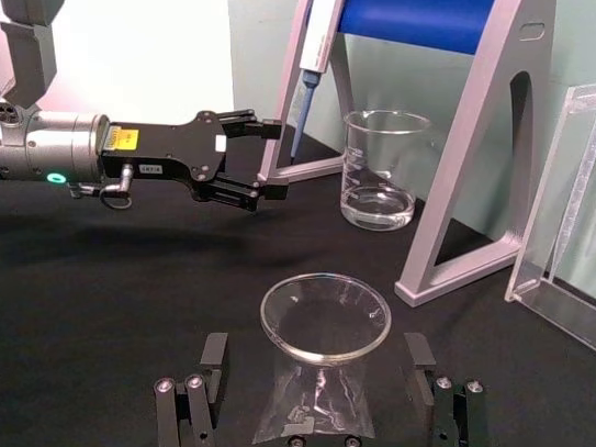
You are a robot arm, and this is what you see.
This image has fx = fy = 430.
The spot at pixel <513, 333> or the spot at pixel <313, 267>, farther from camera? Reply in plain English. The spot at pixel <313, 267> is more distant.
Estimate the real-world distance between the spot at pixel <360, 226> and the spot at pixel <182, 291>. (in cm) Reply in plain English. Just about 21.2 centimeters.
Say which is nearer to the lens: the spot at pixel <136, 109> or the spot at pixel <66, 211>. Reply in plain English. The spot at pixel <66, 211> is in front.
